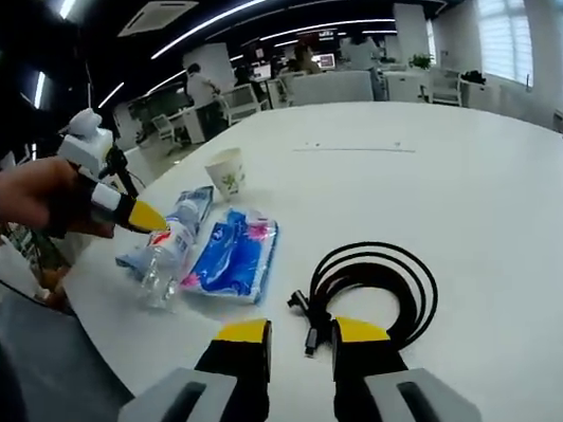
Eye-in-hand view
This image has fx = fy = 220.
Operator: what is distance between point (213, 92) and point (399, 44)
(Unit: cm) Round it.
Robot: 460
Operator: Guess how far point (373, 133) is from the lens. (Unit: cm) Round it.
Robot: 53
Operator: distance camera point (213, 92)
(Unit: cm) Round it.
Robot: 319
Operator: Taking depth into account, what's the distance between point (120, 325) and point (373, 133) (cm)? Round it.
Robot: 67
Operator: Range to point (405, 101) (cm)? Round it.
Robot: 243
Operator: Point (475, 154) — depth (cm)? Round it.
Robot: 35
Operator: What's the distance to point (399, 44) from the camera position (cm)? Round it.
Robot: 382
Operator: 50 cm: is point (120, 325) farther than that from the camera?
Robot: no
